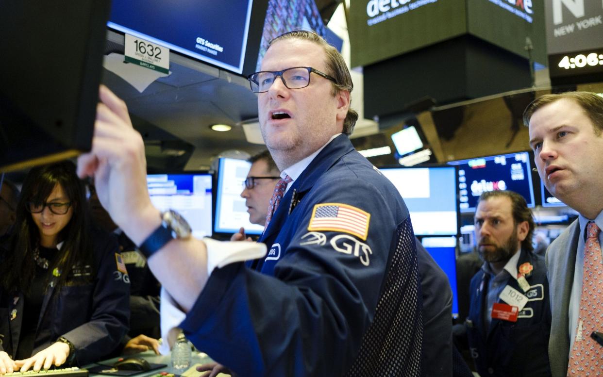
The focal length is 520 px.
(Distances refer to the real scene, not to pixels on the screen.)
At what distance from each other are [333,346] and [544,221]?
427cm

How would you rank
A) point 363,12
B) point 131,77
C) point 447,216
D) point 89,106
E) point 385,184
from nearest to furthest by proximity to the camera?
point 89,106 → point 385,184 → point 131,77 → point 447,216 → point 363,12

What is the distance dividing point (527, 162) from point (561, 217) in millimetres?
552

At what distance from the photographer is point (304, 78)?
1.47 m

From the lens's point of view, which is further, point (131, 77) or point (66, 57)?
point (131, 77)

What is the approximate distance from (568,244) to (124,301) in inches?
75.3

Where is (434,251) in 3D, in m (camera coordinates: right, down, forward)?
(0.70, 0.33, 2.73)

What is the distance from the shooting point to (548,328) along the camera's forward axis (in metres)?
2.86

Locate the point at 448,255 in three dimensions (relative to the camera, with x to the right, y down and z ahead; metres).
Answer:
(0.78, 0.36, 2.72)

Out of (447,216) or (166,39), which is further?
(447,216)

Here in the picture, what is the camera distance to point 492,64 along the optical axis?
5.76 m

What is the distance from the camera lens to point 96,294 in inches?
91.2

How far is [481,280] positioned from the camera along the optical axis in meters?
3.46

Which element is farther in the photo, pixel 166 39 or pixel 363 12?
pixel 363 12

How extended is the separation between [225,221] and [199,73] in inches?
43.8

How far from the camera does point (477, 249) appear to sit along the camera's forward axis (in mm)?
3727

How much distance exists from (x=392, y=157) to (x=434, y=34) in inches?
56.0

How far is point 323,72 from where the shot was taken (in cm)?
149

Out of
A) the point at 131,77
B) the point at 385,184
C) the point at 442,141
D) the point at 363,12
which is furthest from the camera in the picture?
the point at 363,12

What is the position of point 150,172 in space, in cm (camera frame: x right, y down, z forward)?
(-89, -9, 304)

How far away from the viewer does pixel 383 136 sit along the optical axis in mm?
5973

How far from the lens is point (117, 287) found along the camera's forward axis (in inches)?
92.1

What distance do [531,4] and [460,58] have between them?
4.18 ft
